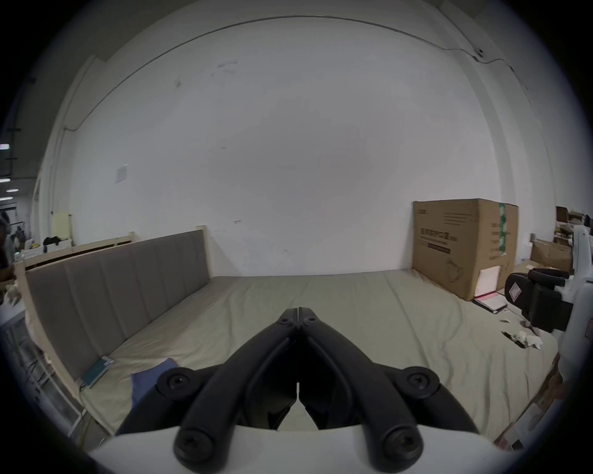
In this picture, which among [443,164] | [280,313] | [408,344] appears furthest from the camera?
[443,164]

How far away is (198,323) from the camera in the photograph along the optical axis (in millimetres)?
587

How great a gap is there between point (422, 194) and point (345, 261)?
77.6 centimetres

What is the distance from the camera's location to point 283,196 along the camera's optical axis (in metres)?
1.120

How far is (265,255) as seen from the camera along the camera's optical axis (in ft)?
3.859

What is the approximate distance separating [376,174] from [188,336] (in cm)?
135.9

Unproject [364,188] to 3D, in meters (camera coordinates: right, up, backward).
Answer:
(0.456, 0.334, -1.091)

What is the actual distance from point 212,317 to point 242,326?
16.3cm

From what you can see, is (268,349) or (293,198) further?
(293,198)

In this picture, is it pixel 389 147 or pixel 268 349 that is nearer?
pixel 268 349

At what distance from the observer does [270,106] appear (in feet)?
3.385

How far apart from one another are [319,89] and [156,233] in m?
1.754

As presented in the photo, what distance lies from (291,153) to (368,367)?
1.198 m

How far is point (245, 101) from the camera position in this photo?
1029 mm

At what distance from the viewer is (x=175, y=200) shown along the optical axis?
3.772 ft

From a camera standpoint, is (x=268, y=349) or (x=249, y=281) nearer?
(x=268, y=349)

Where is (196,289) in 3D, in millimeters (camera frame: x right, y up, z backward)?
(-618, -319, -942)

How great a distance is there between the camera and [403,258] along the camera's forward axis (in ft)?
3.731

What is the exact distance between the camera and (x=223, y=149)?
1.090 m

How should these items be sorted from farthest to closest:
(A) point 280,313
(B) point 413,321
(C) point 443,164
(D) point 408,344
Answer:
(C) point 443,164
(A) point 280,313
(B) point 413,321
(D) point 408,344

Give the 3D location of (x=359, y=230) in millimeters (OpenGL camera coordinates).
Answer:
(423, 51, -1128)

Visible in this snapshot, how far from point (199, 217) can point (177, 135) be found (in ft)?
2.511

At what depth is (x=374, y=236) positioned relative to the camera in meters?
1.129
